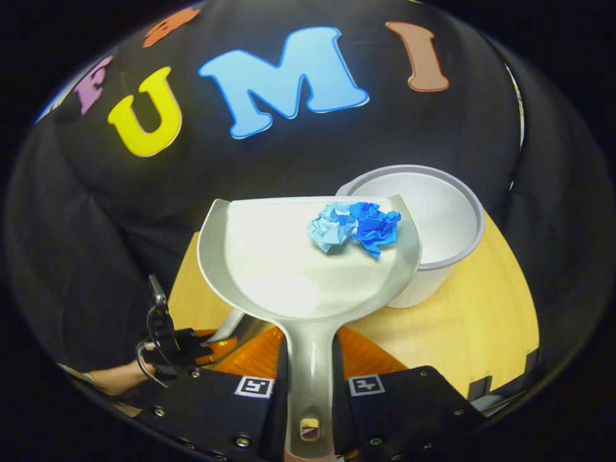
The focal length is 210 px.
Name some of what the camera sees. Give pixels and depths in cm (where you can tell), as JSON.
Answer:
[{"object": "crumpled blue trash", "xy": [355, 224], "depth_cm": 17.4}, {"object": "dustpan", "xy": [294, 269], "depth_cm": 16.9}, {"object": "garbage bin", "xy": [442, 212]}]

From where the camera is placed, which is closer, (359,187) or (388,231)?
(388,231)

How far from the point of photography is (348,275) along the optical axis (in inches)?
6.48

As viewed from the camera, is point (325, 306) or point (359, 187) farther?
point (359, 187)

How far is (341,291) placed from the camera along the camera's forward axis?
0.516ft

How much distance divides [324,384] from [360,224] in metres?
0.137

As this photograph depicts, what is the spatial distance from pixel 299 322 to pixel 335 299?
41mm

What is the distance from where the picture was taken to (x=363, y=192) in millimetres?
327

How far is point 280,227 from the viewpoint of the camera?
18.9 centimetres

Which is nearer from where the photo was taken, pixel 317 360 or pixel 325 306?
pixel 317 360

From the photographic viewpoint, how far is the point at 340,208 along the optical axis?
0.611 feet

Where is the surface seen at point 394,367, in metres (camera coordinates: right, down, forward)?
(0.043, 0.073, 0.075)

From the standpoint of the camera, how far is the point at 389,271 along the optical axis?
0.536 ft

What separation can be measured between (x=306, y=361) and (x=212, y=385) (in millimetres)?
58

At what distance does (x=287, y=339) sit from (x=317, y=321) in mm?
25

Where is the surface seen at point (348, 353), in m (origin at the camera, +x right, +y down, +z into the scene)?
(0.022, 0.073, 0.094)

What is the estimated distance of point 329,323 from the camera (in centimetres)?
12.1

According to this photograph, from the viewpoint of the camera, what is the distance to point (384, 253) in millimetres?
172
